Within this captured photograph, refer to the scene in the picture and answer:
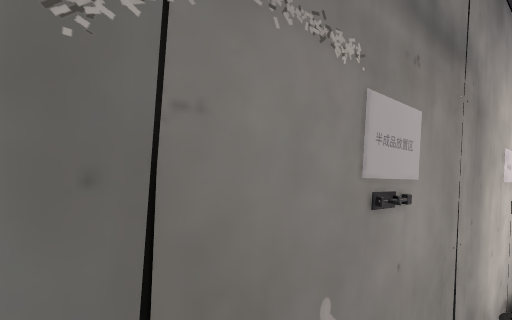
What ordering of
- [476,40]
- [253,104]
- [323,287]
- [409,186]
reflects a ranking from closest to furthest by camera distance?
1. [253,104]
2. [323,287]
3. [409,186]
4. [476,40]

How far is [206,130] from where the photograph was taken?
0.254 m

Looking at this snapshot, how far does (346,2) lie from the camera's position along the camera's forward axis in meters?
0.391

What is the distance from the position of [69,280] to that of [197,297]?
144 mm

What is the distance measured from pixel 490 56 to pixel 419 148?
0.931 meters

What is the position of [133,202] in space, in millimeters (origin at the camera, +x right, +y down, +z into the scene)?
(-142, 49, 214)

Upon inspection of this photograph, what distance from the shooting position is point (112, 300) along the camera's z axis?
20.6cm

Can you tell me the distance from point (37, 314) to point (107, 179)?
13.9 cm

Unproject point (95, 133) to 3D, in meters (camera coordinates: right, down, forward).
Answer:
(-0.171, -0.028, 0.196)

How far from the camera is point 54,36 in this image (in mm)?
180

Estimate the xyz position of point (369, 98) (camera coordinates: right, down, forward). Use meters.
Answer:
(0.267, -0.145, 0.434)

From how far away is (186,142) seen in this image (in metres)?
0.242

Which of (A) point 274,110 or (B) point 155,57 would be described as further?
(A) point 274,110

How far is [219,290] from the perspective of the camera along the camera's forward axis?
26.8 centimetres

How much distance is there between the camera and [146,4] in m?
0.216

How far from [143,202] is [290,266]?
0.873 ft

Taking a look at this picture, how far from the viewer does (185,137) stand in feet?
0.792

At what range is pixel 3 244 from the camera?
16.7cm

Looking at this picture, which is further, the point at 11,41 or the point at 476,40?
the point at 476,40

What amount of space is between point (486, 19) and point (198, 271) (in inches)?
62.72

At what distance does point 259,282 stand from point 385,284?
16.14 inches

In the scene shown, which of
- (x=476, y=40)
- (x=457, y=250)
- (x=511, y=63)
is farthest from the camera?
(x=511, y=63)

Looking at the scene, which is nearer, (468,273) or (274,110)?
(274,110)
